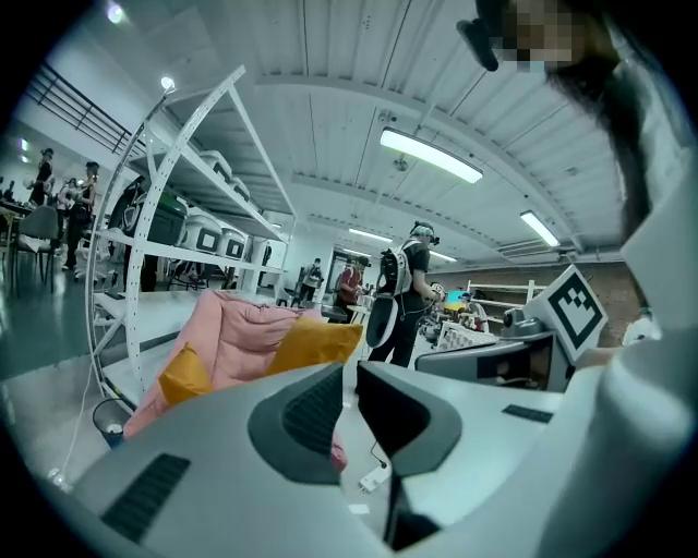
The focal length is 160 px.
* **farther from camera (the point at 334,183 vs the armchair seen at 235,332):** point at 334,183
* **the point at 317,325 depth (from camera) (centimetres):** 54.8
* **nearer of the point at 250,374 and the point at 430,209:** point at 250,374
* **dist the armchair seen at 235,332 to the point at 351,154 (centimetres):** 249.9
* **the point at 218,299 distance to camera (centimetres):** 67.4
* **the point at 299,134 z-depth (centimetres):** 172.0
